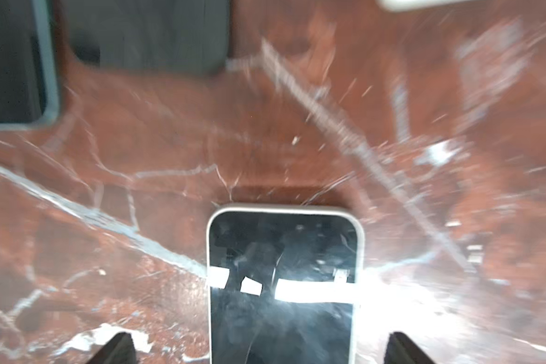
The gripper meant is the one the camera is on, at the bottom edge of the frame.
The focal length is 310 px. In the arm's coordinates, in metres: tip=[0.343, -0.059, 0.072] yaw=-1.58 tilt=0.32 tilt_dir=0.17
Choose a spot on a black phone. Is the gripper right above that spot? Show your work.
Black phone: at (282, 254)
Going straight down, the gripper lands at: (264, 270)
Offset right in the picture ≈ 0.008 m
Offset up in the picture ≈ 0.008 m
Picture right, in the arm's axes = (cos(yaw), sin(yaw)) = (cos(-1.58), sin(-1.58)) = (-0.009, -1.000)
Picture up, in the arm's axes = (-sin(yaw), cos(yaw)) = (1.000, -0.009)
Move = offset right * picture right + offset up * picture up = 0.008 * (-0.009, -1.000) + 0.008 * (1.000, -0.009) = (0.008, -0.008) m
New position = tip + move = (0.343, -0.059) + (0.008, -0.008) = (0.351, -0.067) m
Length of the move = sqrt(0.008^2 + (-0.008)^2) = 0.011 m
Lined up (within 0.02 m)? 0.011 < 0.02, so yes
